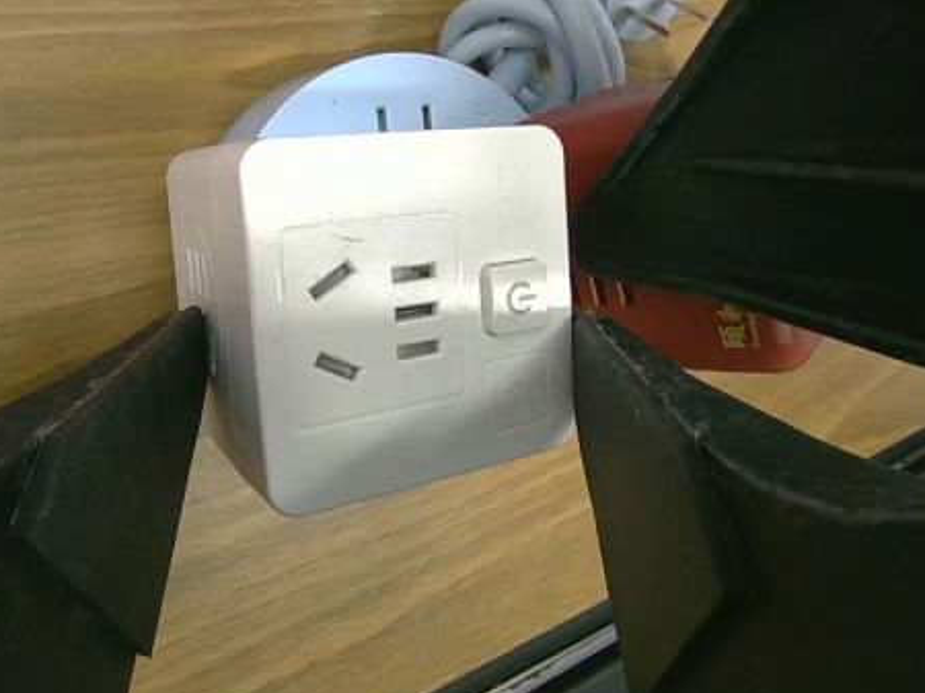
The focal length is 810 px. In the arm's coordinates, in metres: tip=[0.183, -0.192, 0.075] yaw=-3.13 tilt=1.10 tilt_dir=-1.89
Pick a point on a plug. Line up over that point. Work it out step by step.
Plug: pixel (377, 278)
Going straight down, the gripper lands at: (389, 327)
Gap right in the picture: about -0.014 m
Gap up in the picture: about 0.007 m
Picture right, in the arm's axes = (cos(yaw), sin(yaw)) = (cos(-3.13), sin(-3.13)) = (-1.000, -0.012)
Picture up, in the arm's axes = (-sin(yaw), cos(yaw)) = (0.012, -1.000)
Move = gap right * picture right + gap up * picture up = -0.014 * (-1.000, -0.012) + 0.007 * (0.012, -1.000) = (0.014, -0.007) m
Goal = tip + move = (0.183, -0.192) + (0.014, -0.007) = (0.197, -0.199) m
Length of the move = sqrt(0.014^2 + (-0.007)^2) = 0.016 m
Lined up to begin with (within 0.02 m)? 0.016 < 0.02, so yes
